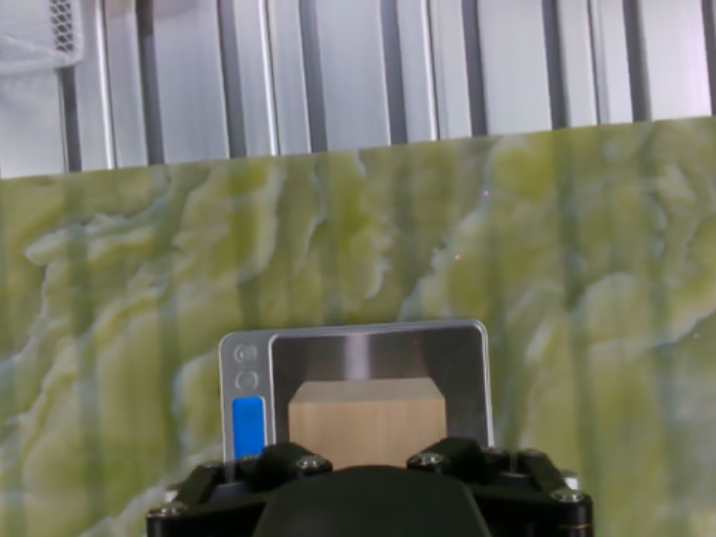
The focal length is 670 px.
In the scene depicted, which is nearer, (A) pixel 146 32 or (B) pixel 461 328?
(B) pixel 461 328

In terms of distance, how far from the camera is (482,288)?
32.9cm

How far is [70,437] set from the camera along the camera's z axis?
0.33 metres

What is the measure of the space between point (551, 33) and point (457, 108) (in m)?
0.06

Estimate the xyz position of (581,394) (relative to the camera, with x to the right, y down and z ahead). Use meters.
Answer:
(0.109, 0.062, 0.327)

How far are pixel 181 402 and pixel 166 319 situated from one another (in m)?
0.04

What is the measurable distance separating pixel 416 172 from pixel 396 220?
2.6 centimetres

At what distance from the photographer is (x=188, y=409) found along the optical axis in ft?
1.08

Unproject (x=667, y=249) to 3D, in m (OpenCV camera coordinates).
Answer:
(0.152, -0.009, 0.329)

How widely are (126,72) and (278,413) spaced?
0.18 metres

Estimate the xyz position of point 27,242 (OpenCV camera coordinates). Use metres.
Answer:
(-0.160, -0.013, 0.332)

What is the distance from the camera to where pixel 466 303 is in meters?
0.33

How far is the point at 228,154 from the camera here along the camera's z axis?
0.33 m

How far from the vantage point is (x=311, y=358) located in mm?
314

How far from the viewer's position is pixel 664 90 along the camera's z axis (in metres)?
0.33

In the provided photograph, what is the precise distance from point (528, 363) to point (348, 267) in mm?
100

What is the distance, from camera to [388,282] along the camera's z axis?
1.081ft

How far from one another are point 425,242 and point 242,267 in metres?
0.09

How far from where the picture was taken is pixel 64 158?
0.33 metres
